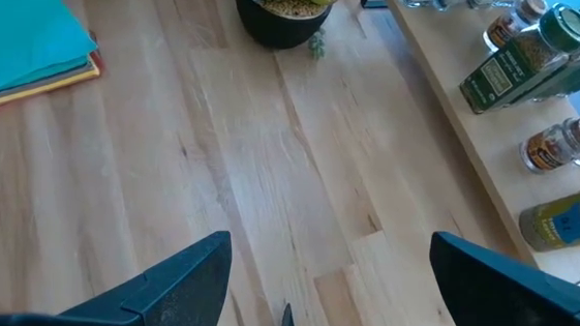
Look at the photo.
the spice jar @ (569, 140) horizontal offset from tool tip (centimeters; use signs: + is right) = 24.9
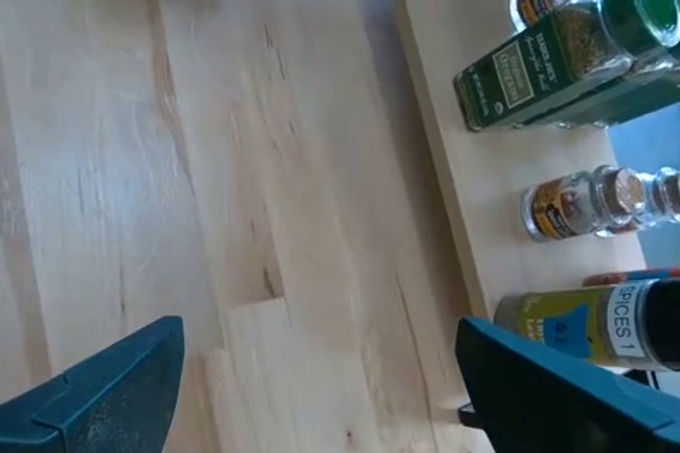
the spice jar @ (587, 203) horizontal offset from tool tip (centimeters; use signs: + is right) = 18.1
